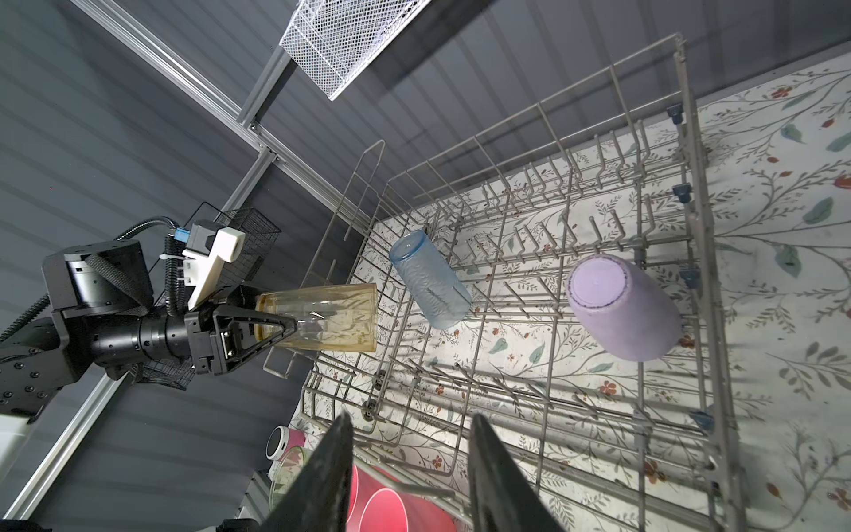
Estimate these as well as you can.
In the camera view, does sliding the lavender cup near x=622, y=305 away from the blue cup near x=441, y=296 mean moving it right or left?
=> right
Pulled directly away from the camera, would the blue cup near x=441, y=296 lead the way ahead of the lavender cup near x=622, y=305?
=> yes
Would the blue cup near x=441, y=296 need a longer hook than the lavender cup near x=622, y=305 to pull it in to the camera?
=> yes
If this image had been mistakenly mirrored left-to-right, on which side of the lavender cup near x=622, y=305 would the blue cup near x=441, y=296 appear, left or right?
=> right
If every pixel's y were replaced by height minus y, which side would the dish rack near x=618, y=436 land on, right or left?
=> right
